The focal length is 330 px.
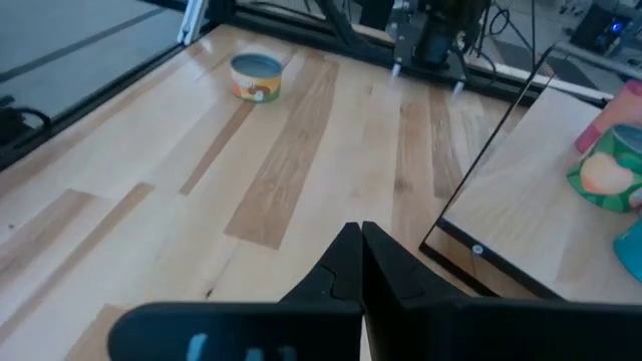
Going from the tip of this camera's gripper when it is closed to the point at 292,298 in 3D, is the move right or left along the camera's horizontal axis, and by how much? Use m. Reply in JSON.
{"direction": "left", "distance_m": 0.017}

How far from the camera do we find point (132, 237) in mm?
241

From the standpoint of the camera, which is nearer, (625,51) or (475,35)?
(475,35)

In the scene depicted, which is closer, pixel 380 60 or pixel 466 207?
pixel 466 207

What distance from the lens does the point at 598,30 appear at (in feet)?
12.751

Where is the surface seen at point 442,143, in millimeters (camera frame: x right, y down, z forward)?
(151, -49, 417)

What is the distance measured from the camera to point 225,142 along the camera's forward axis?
1.115 feet

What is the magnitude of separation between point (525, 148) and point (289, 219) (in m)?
0.270

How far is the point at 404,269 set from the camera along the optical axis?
0.233 ft

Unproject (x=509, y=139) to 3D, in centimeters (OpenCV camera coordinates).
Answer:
(20.6, -4.8, 36.1)

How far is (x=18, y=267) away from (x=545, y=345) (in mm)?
290

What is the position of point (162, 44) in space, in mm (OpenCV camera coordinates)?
(-239, -200, 467)

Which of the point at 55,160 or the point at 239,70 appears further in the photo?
the point at 239,70

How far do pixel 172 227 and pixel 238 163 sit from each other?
0.301ft

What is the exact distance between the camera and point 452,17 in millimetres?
485

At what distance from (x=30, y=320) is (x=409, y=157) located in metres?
0.353

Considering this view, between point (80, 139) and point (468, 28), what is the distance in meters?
0.537

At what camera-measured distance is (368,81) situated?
0.505 m

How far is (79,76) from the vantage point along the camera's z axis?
0.372 meters

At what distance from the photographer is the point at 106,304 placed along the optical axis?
0.204m

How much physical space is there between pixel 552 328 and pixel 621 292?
0.914 feet

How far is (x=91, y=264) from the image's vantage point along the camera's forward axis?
22.1 cm

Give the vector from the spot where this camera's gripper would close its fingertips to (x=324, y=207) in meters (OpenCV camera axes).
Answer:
(-0.012, 0.005, 0.191)

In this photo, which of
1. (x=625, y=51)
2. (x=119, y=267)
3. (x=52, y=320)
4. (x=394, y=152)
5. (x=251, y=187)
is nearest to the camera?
(x=52, y=320)

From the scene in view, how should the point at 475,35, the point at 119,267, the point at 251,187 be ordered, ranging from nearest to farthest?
the point at 119,267 < the point at 251,187 < the point at 475,35

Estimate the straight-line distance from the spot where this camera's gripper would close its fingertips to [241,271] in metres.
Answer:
0.156

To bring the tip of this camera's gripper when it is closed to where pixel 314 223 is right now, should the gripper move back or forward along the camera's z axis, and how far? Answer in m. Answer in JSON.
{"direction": "forward", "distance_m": 0.175}
